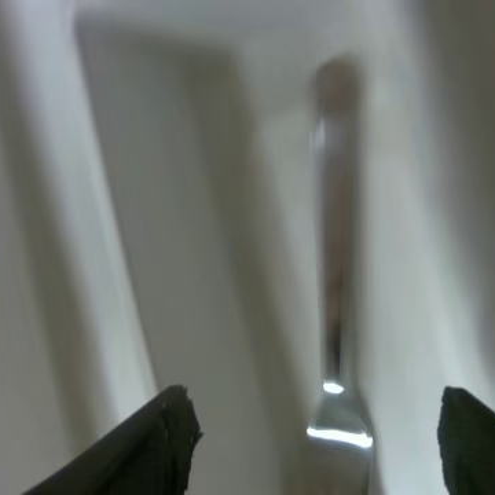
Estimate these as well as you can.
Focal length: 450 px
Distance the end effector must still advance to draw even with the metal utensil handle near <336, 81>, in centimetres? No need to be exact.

About 11 centimetres.

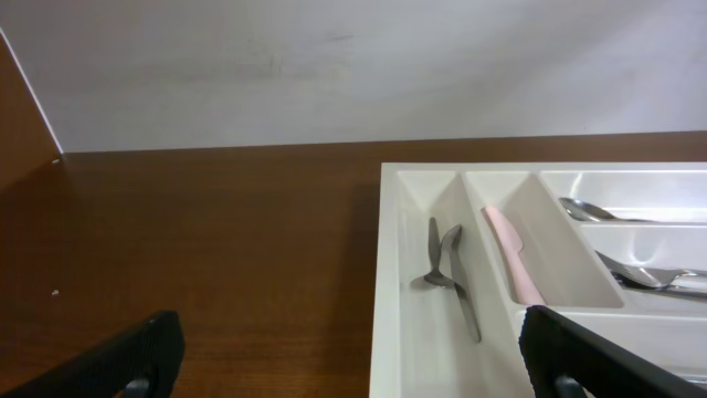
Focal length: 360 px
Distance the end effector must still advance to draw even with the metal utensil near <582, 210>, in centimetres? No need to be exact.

About 28 centimetres.

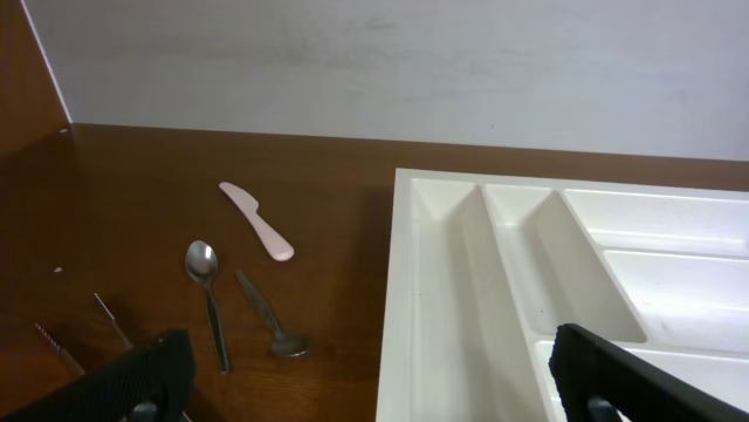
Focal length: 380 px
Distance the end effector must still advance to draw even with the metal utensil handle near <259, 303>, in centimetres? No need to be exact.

About 19 centimetres.

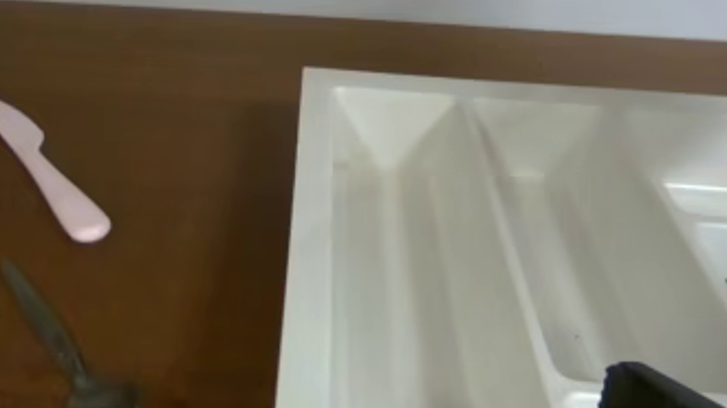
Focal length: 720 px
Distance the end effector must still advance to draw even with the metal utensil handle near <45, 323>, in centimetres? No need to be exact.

About 18 centimetres.

